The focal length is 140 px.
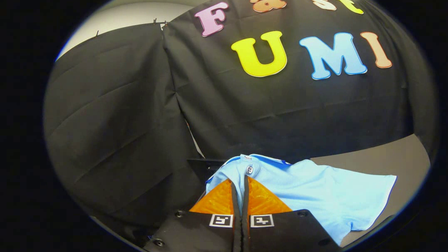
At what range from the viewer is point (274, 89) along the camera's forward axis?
0.752 metres

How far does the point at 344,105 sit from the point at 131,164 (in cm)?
134.8

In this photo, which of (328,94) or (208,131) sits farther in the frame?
(208,131)

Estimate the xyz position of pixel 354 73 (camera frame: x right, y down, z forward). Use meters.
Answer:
(0.708, -0.345, 0.433)

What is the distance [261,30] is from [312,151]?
3.208 ft

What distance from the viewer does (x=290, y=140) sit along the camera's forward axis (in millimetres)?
821

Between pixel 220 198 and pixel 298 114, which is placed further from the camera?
pixel 298 114

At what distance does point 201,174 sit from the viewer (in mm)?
500

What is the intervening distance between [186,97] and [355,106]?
1.108 meters

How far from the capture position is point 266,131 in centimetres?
86.3

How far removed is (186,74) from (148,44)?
49.7 centimetres

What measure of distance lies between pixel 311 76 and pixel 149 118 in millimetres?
1035

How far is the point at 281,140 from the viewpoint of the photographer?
848 millimetres

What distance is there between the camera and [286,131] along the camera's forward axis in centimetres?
81.1

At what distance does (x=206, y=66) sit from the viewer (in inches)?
32.91

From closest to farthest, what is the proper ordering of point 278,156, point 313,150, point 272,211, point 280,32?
point 272,211, point 280,32, point 313,150, point 278,156

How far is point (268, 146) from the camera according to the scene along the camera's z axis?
2.953 ft

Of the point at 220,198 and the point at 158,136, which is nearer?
the point at 220,198

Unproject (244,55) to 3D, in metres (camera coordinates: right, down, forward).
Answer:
(0.115, -0.512, 0.743)

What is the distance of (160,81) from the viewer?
33.82 inches

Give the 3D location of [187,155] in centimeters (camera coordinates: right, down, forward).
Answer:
(-26.6, 24.0, 93.0)

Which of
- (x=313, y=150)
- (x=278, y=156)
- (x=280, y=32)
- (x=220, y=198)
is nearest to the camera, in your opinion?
(x=220, y=198)

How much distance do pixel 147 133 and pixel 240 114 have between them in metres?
0.635
